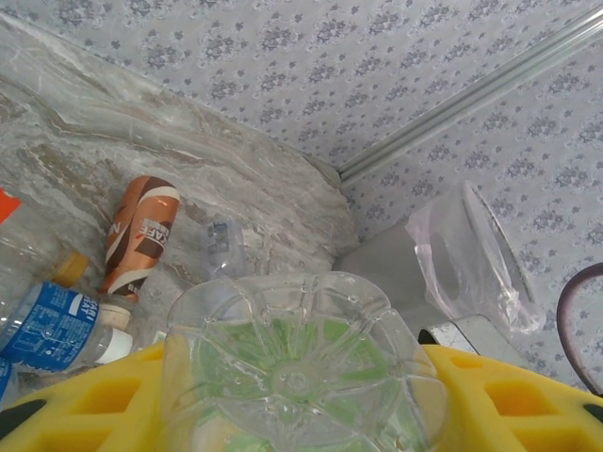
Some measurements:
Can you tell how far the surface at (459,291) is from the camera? about 0.469 m
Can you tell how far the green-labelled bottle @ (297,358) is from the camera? about 0.074 m
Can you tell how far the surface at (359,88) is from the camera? about 0.713 m
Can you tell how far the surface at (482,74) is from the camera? about 0.760 m
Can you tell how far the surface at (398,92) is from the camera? about 0.750 m
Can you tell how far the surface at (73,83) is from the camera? about 0.451 m
